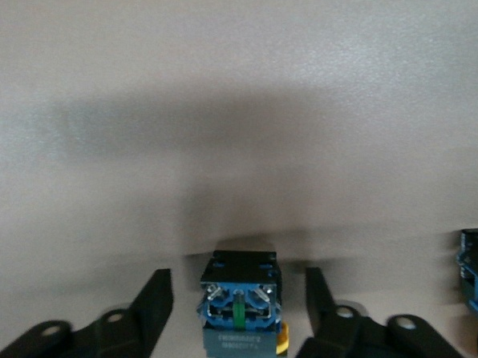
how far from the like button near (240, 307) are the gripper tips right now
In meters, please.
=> About 0.037 m.
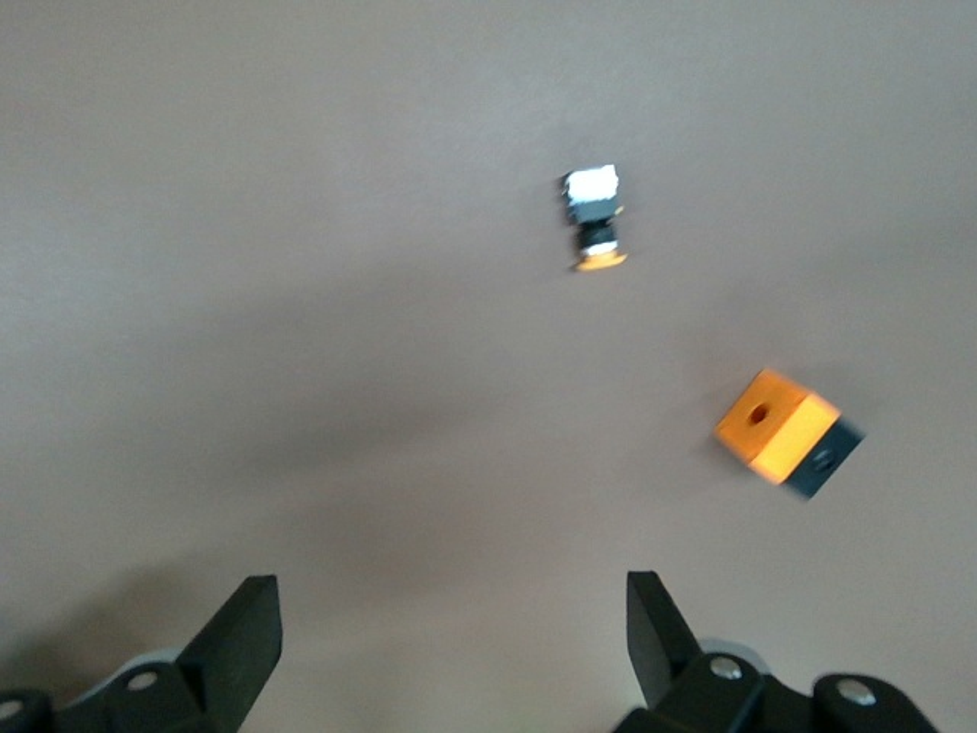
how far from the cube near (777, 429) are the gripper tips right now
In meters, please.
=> About 0.390 m.
